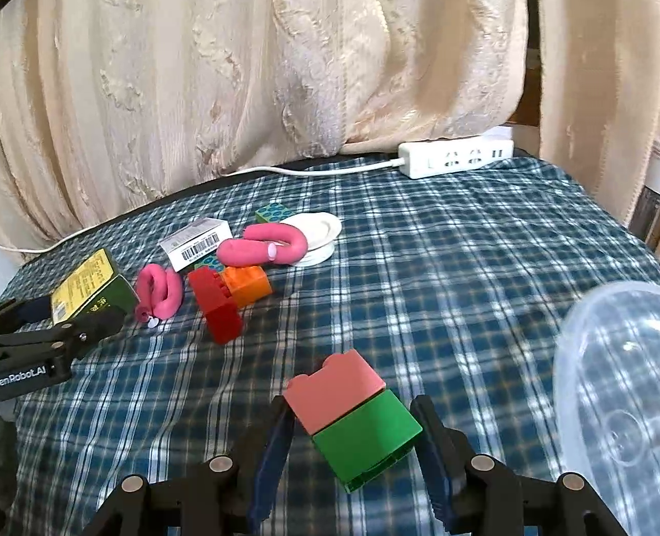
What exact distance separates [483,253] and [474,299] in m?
0.06

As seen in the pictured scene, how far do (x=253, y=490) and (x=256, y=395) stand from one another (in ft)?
0.39

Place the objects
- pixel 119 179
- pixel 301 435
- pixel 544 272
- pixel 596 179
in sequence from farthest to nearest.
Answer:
1. pixel 119 179
2. pixel 596 179
3. pixel 544 272
4. pixel 301 435

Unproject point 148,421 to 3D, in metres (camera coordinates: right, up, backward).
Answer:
(-0.126, -0.097, -0.169)

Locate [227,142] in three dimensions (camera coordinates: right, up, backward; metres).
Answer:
(-0.165, 0.206, -0.464)

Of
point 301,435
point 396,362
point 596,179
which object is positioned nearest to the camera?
point 301,435

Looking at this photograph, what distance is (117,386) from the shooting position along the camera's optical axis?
19.6 cm

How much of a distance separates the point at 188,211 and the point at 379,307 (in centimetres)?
34.6

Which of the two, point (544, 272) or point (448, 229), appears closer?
point (544, 272)

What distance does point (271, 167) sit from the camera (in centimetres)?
47.6

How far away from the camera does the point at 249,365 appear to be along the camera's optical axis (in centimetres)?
19.6

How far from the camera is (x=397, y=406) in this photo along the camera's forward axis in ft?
0.30

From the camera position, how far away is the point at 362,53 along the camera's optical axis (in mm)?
353

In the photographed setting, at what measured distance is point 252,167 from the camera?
0.50 metres

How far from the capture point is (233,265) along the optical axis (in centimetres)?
24.7

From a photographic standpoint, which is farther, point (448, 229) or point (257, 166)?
point (257, 166)

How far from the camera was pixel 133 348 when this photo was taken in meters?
0.23

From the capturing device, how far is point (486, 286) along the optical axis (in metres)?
0.22

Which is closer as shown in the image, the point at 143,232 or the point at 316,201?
the point at 316,201

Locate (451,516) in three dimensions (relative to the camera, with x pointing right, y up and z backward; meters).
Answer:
(0.028, -0.057, -0.053)

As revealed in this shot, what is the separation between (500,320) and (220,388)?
0.633ft

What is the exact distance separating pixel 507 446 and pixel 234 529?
13.9 centimetres

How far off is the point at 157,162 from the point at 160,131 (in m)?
0.06
